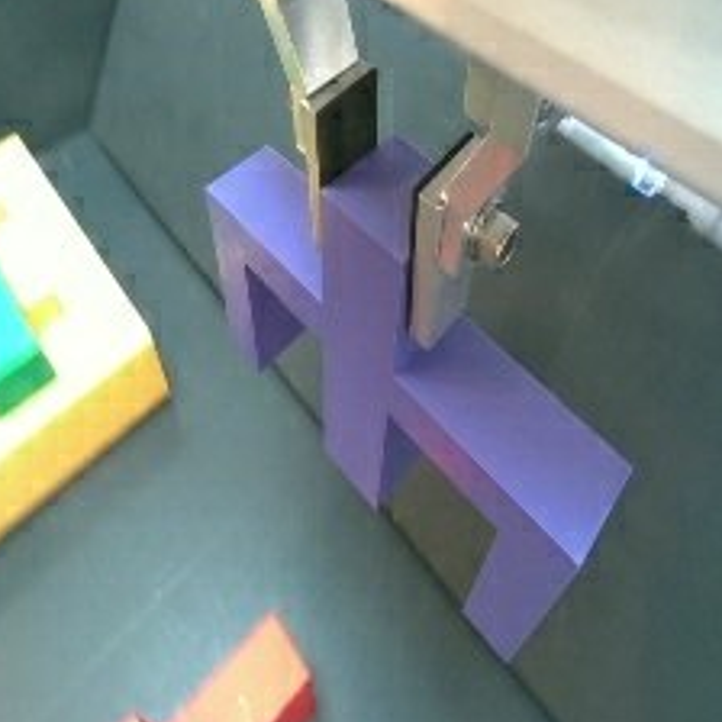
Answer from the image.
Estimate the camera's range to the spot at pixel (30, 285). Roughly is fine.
Roughly 36 centimetres from the viewpoint.
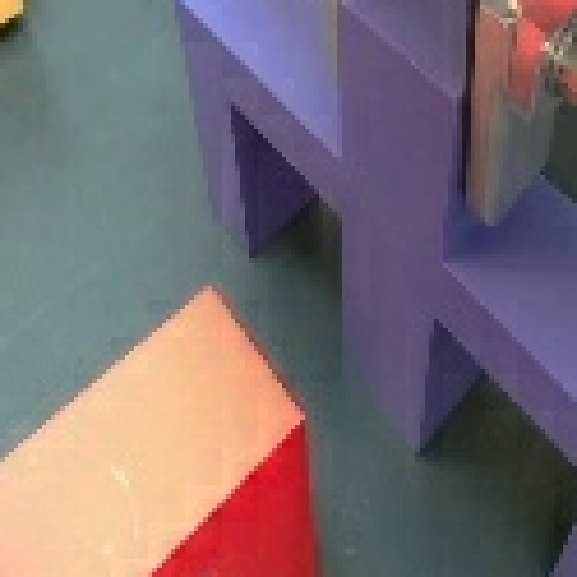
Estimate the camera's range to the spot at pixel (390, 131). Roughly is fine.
Roughly 14 centimetres from the viewpoint.
